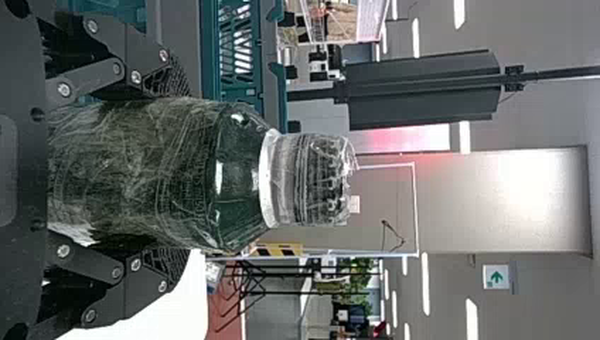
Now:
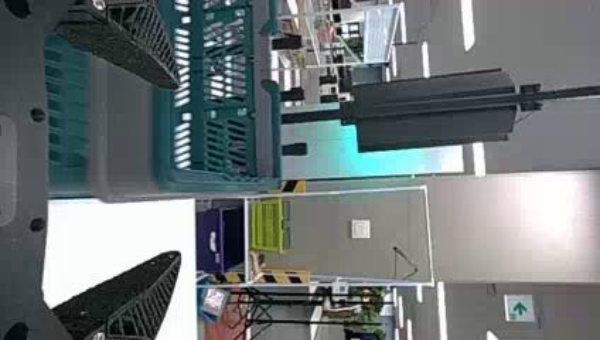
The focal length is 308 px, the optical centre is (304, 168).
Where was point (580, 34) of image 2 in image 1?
[565, 15]
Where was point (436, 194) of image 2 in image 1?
[423, 171]
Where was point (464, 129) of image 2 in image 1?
[451, 108]
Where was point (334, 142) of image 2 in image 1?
[327, 120]
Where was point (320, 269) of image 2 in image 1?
[312, 243]
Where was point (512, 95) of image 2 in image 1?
[497, 76]
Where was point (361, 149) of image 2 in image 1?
[352, 127]
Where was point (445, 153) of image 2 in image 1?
[432, 132]
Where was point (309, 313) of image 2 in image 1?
[299, 285]
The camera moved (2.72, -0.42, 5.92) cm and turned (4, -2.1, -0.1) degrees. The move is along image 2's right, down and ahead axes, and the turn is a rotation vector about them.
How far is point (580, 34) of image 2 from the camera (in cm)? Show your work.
In image 1: (565, 15)
Lens distortion: small
Corrected for the turn = (565, 15) rotated by (-4, 2.1, 0.1) degrees = (576, 37)
Shift in x = 576 - 580 = -4 px, too small to triangulate
Depth ≈ 212.4 cm
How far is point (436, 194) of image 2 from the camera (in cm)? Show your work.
In image 1: (423, 171)
Lens distortion: small
Corrected for the turn = (423, 171) rotated by (-4, 2.1, 0.1) degrees = (437, 193)
Shift in x = 437 - 436 = 1 px, too small to triangulate
Depth ≈ 203.5 cm
